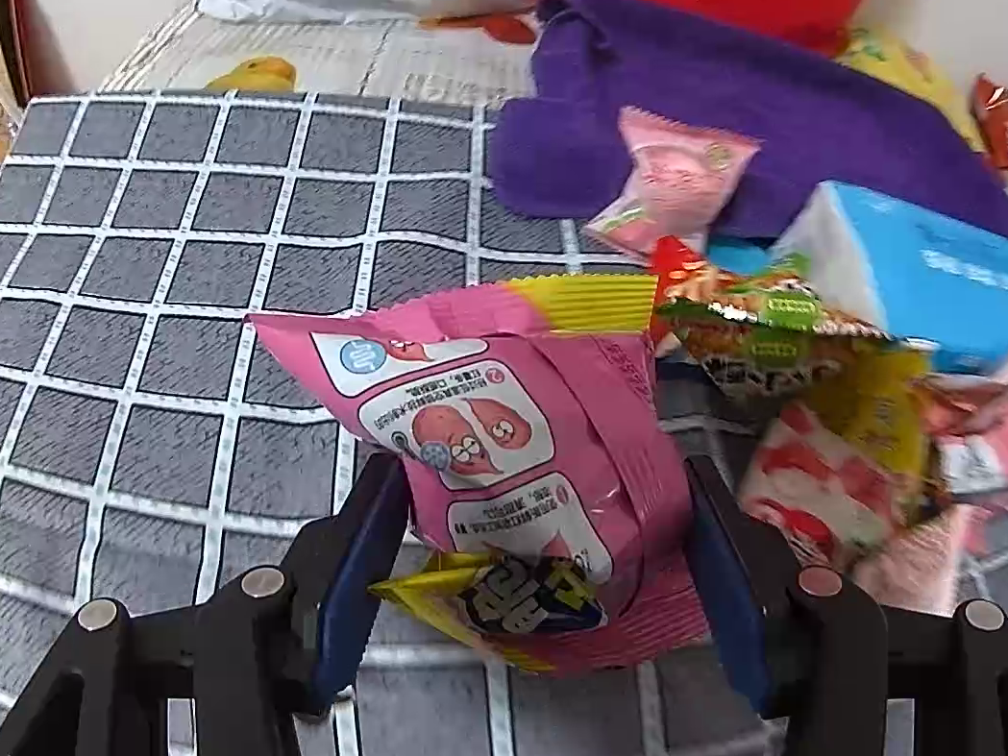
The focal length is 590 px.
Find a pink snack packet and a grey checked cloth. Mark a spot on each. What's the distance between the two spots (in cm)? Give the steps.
Pink snack packet: pixel (530, 445), depth ≈ 9.1 cm
Grey checked cloth: pixel (93, 431), depth ≈ 15.6 cm
Gap across the image ≈ 15.1 cm
Depth gap = 15.6 − 9.1 = 6.5 cm
Distance = √(gap across the image² + depth gap²) = √(15.1² + 6.5²) = 16.4 cm
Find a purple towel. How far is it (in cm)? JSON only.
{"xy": [824, 119], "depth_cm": 37.8}
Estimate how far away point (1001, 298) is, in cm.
21.0
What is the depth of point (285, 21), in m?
0.338
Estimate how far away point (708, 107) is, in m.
0.357
